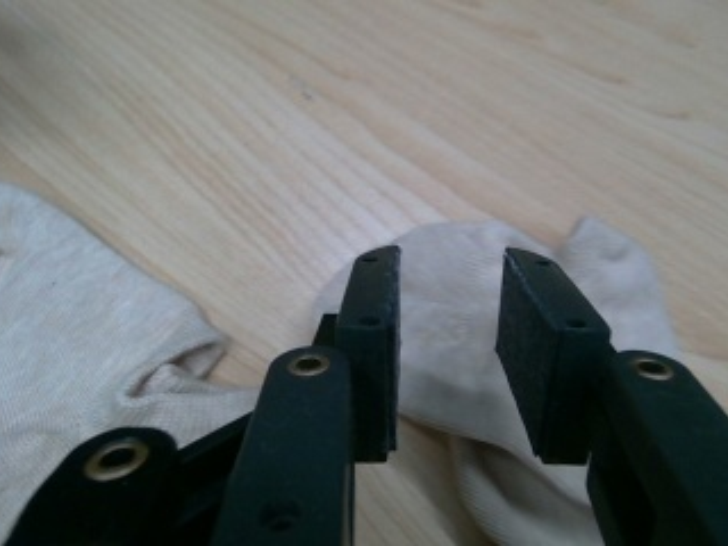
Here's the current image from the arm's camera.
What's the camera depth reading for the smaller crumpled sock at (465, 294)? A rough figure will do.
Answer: 137 mm
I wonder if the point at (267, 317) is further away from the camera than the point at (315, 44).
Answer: no
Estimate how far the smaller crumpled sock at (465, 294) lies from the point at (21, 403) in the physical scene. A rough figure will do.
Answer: 117 mm
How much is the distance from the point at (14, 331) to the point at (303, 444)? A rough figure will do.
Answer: 125 mm
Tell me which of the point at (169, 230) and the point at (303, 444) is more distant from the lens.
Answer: the point at (169, 230)
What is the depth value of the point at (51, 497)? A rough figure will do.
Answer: 56 mm
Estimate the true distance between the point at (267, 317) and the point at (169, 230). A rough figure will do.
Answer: 47 mm
